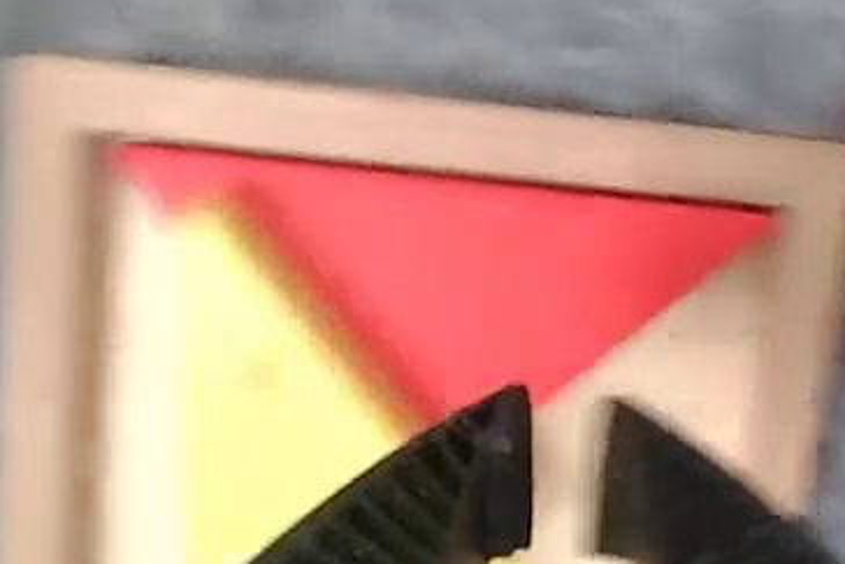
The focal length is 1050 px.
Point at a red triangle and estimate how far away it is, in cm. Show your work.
Pixel: (458, 258)
Edge pixels: (419, 413), (444, 176)
Apparent span = sqrt((444 - 419)^2 + (413 - 176)^2) = 238 px
True span ≈ 3.6 cm
Depth = focal length * true span / apparent span = 1050 * 3.6 / 238 = 15.9 cm
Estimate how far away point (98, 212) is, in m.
0.156
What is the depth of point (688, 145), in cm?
15.0
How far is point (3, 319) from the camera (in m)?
0.166
